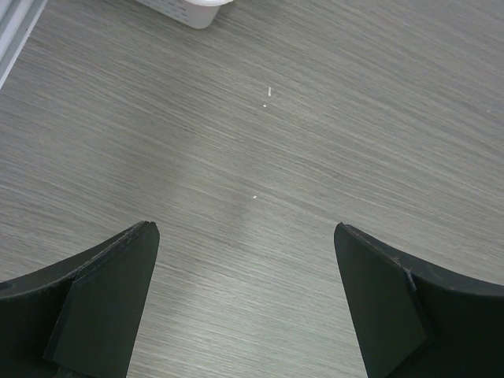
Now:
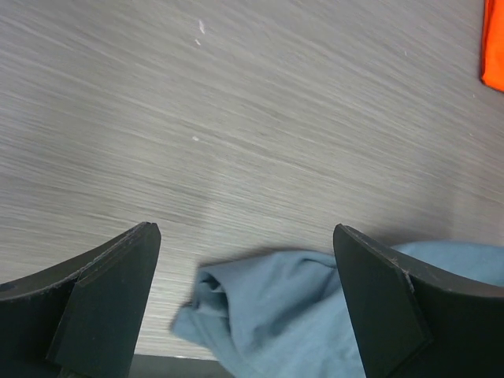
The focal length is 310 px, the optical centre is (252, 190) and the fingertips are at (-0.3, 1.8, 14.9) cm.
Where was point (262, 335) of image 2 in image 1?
out of view
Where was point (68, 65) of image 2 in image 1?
[149, 128]
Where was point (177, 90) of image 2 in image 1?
[241, 150]
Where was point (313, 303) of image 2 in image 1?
out of view
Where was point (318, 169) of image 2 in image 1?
[379, 233]
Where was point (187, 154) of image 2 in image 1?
[245, 212]
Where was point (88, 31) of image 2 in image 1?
[168, 98]
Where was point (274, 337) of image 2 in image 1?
out of view
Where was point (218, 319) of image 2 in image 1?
out of view
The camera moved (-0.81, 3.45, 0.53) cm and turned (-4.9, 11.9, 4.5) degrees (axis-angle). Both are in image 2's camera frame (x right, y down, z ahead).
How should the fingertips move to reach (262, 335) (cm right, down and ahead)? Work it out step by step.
Same point in image 1: out of view, so can't triangulate
Depth ~ 32.1 cm
Right of the camera = (x - centre x) * depth / focal length = (262 - 252) * 32.1 / 310 = 1.0 cm
Down from the camera = (y - centre y) * depth / focal length = (335 - 190) * 32.1 / 310 = 15.0 cm
From the fingertips = (right, down, depth) - fingertips = (1.0, 15.0, 32.1) - (-0.3, 1.8, 14.9) = (1.3, 13.2, 17.2) cm
Between the fingers? no
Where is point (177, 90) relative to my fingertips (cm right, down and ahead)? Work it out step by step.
Same point in image 1: (241, 150)
Lens distortion: small
Without the rotation = (241, 150) rotated by (4.9, -11.9, -4.5) degrees = (170, 125)
Shift in y = 125 - 90 = 35 px
Pixels from centre = 125 - 190 = -65 px
Depth = (focal length * move down - pixels from centre * move ahead) / shift = (310 * 3.45 - (-65) * 0.53) / 35 = (1069.5 - (-34.45)) / 35 = 1103.95 / 35 = 31.5 cm
Right of the camera = (x - centre x) * depth / focal length = (177 - 252) * 31.5 / 310 = -7.6 cm
Down from the camera = (y - centre y) * depth / focal length = (90 - 190) * 31.5 / 310 = -10.2 cm
From the fingertips = (right, down, depth) - fingertips = (-7.6, -10.2, 31.5) - (-0.3, 1.8, 14.9) = (-7.3, -12.0, 16.6) cm
Between the fingers? no
